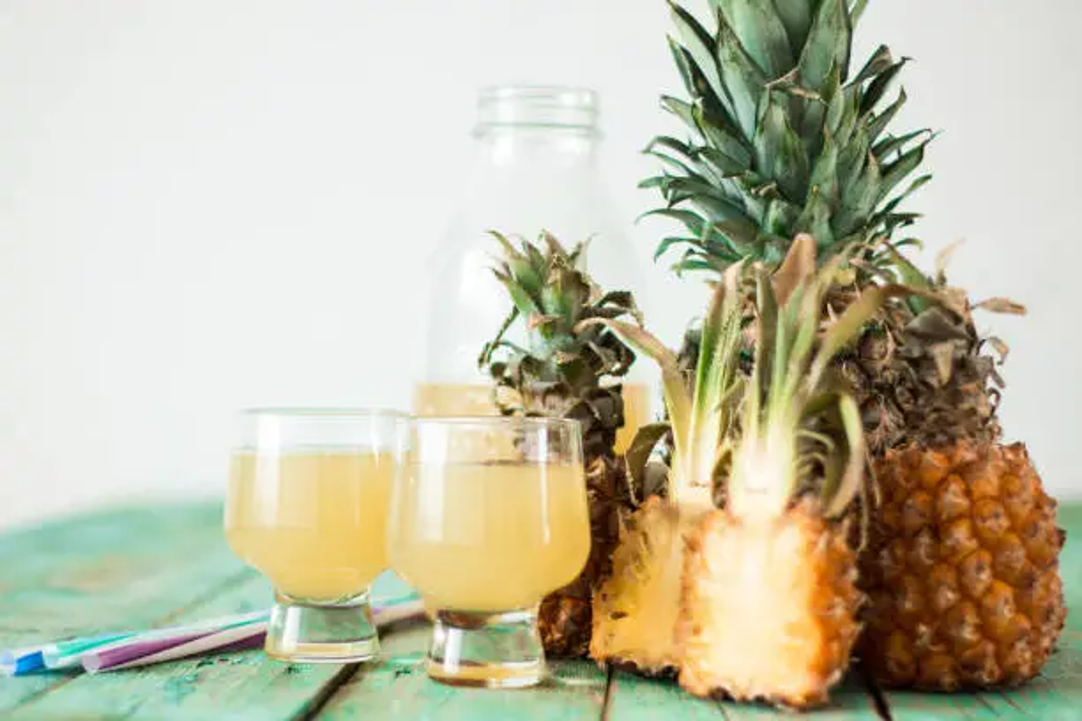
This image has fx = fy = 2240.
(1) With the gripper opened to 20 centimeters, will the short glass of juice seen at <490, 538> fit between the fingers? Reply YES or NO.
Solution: YES
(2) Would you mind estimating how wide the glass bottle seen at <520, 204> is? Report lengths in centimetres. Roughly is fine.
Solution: 8 centimeters, roughly.
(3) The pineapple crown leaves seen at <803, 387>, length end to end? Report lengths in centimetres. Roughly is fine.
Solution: It measures roughly 9 centimeters.
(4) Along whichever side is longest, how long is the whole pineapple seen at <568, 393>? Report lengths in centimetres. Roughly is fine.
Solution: Roughly 15 centimeters at its longest.
